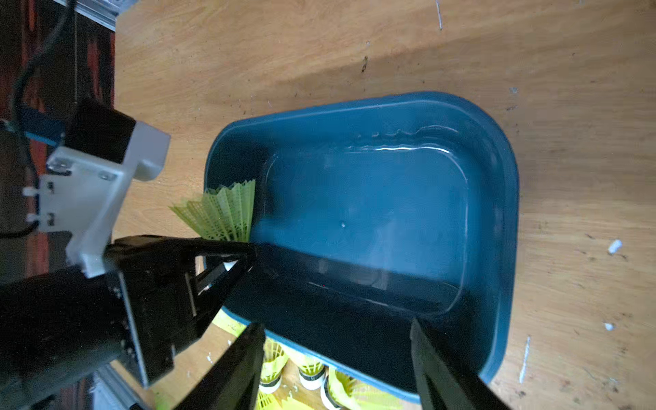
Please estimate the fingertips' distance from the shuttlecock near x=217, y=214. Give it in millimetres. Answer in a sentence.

The shuttlecock near x=217, y=214 is 143 mm away.

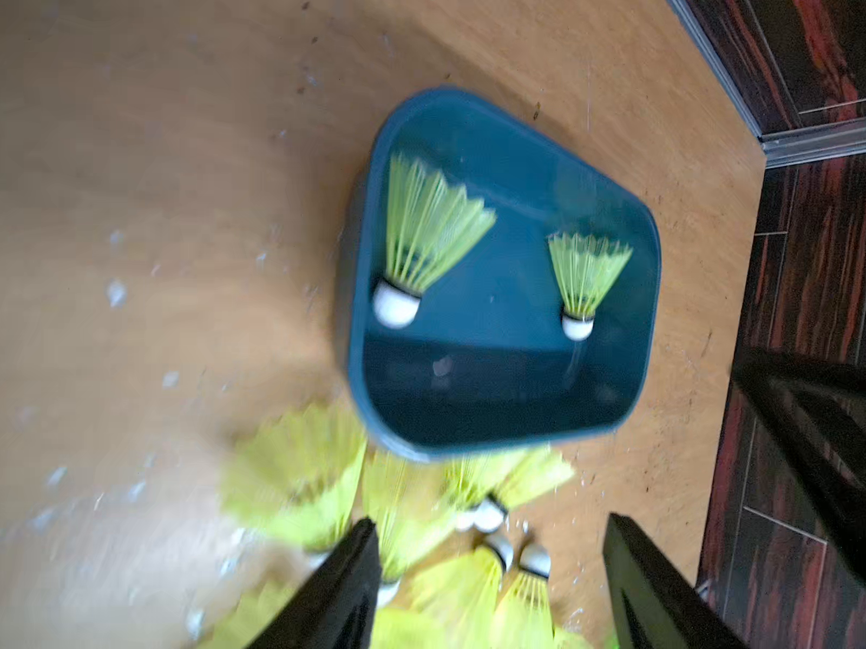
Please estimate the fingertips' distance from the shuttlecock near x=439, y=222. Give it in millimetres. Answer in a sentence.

The shuttlecock near x=439, y=222 is 139 mm away.

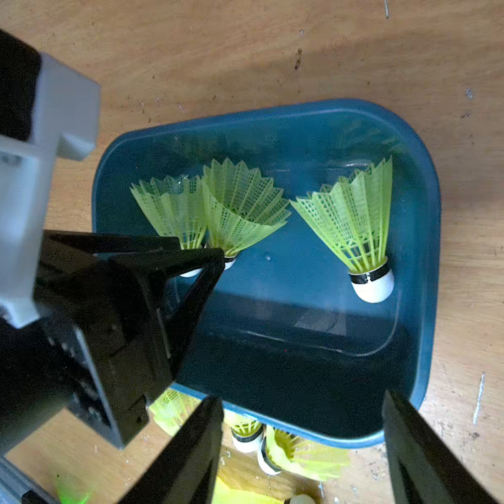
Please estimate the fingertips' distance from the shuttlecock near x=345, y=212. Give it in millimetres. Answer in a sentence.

The shuttlecock near x=345, y=212 is 94 mm away.

